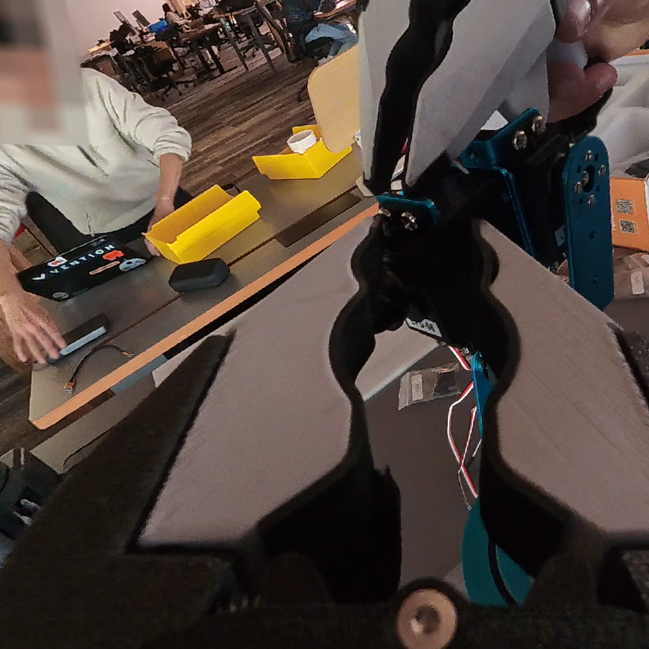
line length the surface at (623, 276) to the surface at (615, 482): 48.8 centimeters.
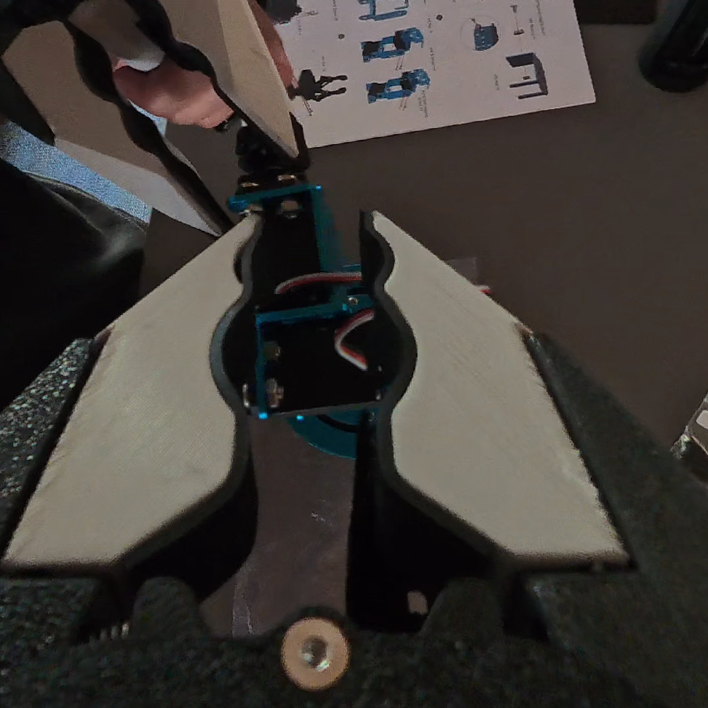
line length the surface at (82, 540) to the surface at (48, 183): 46.7 centimeters.
